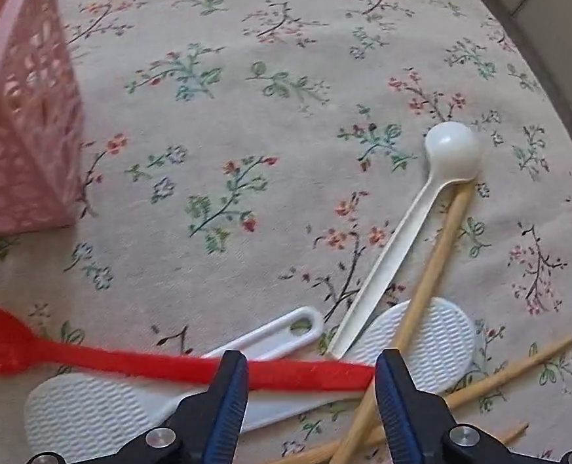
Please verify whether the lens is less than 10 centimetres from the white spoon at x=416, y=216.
No.
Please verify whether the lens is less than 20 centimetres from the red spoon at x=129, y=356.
Yes.
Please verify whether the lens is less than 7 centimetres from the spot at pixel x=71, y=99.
No.
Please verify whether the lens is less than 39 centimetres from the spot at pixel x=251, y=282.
Yes.
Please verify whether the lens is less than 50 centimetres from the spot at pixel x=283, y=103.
Yes.
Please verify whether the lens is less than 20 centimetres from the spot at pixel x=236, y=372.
Yes.
